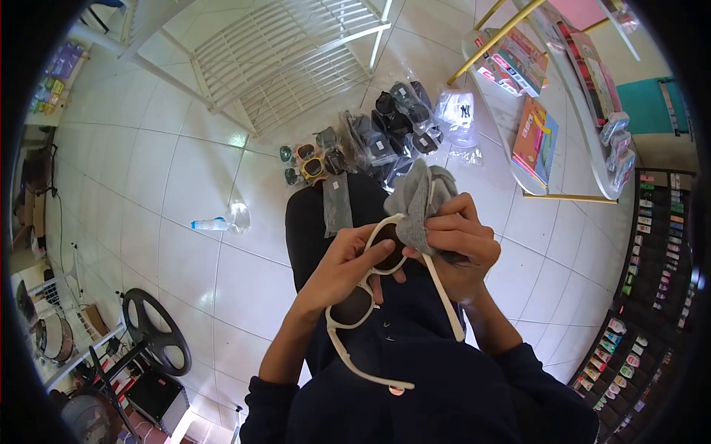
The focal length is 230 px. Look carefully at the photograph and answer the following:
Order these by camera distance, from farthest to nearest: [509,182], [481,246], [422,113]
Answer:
1. [509,182]
2. [422,113]
3. [481,246]

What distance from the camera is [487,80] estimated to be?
1.561 ft

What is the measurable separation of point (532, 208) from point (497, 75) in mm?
513

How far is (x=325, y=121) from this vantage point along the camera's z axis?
0.584 m

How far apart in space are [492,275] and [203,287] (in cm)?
103.3

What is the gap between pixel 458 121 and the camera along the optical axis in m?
0.572

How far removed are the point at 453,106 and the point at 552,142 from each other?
1.270ft

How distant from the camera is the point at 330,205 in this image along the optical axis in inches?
20.74

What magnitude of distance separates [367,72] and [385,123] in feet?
0.662

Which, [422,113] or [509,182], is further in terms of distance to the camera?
[509,182]

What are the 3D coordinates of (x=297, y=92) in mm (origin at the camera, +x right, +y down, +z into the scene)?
(-175, -402, 565)

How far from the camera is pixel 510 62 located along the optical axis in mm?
356

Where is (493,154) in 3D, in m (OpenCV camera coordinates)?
(0.463, -0.254, 0.641)

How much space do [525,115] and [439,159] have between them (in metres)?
0.340

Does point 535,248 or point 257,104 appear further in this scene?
point 535,248

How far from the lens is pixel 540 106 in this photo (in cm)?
49.3

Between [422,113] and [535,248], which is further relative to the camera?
[535,248]

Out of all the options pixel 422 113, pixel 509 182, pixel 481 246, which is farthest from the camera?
pixel 509 182

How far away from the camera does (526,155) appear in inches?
20.21

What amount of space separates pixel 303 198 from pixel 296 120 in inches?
9.52

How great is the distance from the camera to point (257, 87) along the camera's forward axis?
1.800ft

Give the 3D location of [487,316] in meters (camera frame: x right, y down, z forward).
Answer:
(0.149, 0.098, 0.216)

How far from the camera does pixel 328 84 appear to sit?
0.569 m
